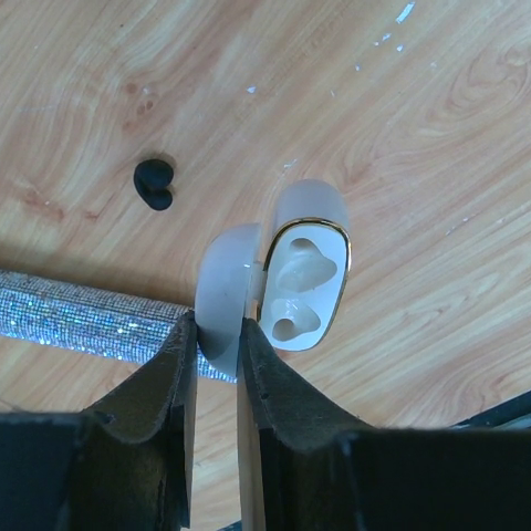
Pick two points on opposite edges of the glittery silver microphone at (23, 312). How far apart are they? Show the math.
Actual size ~ 3.8 cm
Edge pixels: (19, 339), (30, 276)
Size in the image = sqrt((30 - 19)**2 + (339 - 276)**2) = 64 px
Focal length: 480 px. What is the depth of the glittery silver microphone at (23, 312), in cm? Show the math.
Distance from the camera = focal length * actual size / size in the image = 480 * 3.8 / 64 = 28.5 cm
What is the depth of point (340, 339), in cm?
28.7
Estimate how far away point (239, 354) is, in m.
0.129
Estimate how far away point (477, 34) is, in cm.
19.1
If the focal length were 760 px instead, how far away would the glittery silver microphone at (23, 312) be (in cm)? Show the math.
Distance from the camera = focal length * actual size / size in the image = 760 * 3.8 / 64 = 45.1 cm
